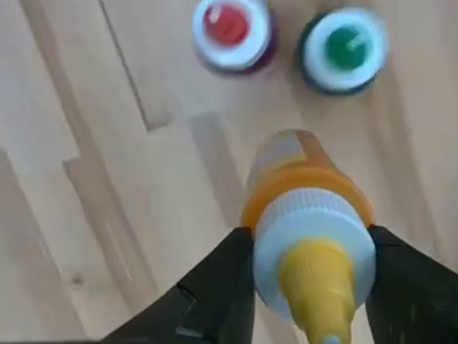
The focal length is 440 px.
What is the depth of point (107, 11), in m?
0.246
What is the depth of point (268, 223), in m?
0.093
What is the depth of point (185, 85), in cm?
25.2
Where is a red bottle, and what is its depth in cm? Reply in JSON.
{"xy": [231, 29], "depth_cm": 15.1}
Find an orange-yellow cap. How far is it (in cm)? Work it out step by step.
Location: (311, 254)
Opposite edges: (287, 299), (353, 296)
Span in the image = √((353 - 287)² + (299 - 296)²) = 66 px
True span ≈ 1.2 cm
Distance = focal length · true span / span in the image = 440 · 1.2 / 66 = 8.0 cm
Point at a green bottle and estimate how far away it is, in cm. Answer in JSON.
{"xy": [344, 47], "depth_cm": 15.1}
